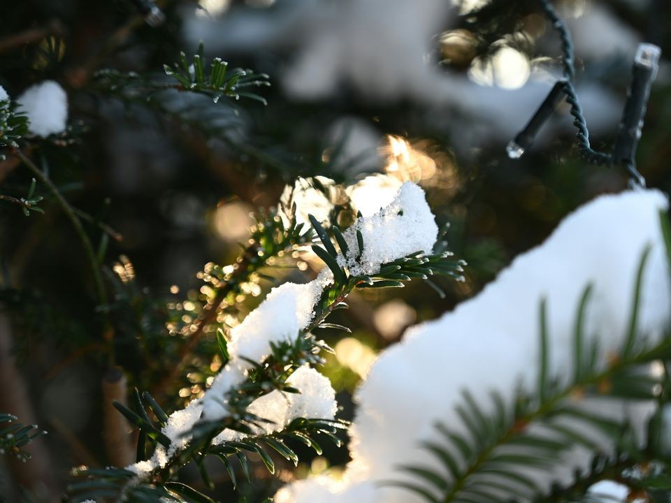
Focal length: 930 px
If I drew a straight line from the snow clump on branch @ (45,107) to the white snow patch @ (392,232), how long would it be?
Around 23.2 centimeters
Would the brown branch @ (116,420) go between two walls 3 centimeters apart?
Yes
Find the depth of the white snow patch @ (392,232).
Around 46.3 centimeters
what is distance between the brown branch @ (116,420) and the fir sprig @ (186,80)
Around 20.0 centimeters
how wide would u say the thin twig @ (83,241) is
Around 0.4 centimeters
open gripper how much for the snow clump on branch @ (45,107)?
Around 2.9 centimeters
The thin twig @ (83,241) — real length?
Around 13.2 centimeters
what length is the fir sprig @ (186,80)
Around 9.3 centimeters
